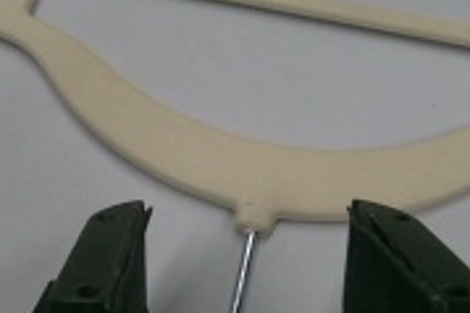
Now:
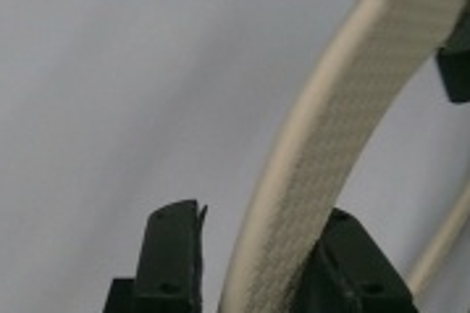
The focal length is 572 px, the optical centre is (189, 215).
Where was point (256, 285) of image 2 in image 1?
moved
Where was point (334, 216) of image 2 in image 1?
on the gripper
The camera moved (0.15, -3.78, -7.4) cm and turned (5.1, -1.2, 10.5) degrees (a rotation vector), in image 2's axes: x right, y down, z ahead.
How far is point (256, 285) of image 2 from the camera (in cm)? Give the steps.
In image 1: it moved, so can't triangulate
Depth by eye ≈ 8.3 cm
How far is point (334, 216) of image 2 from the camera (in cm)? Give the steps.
In image 1: it moves with the camera, so can't triangulate
Depth by eye ≈ 10.1 cm
